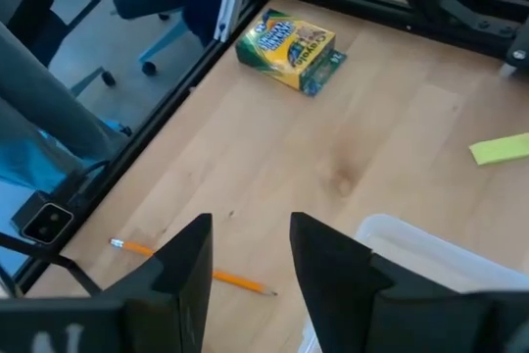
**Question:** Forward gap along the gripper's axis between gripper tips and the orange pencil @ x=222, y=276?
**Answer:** 16.1 cm.

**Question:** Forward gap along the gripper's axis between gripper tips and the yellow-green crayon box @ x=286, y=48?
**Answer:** 30.4 cm.

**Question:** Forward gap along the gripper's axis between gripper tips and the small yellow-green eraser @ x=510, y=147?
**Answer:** 18.9 cm.

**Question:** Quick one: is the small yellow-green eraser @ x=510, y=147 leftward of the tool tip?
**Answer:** No.

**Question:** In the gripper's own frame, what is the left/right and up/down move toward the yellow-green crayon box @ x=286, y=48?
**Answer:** 6.1 cm right, 6.6 cm up.

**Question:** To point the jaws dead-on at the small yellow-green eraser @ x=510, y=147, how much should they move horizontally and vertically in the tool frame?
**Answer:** 25.9 cm right, 2.3 cm down.

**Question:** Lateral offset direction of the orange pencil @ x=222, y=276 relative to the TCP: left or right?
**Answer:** Left.

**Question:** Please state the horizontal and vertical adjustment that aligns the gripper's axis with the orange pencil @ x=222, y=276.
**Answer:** 1.4 cm left, 14.7 cm down.

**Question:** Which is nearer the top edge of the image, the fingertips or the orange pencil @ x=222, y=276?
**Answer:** The fingertips.

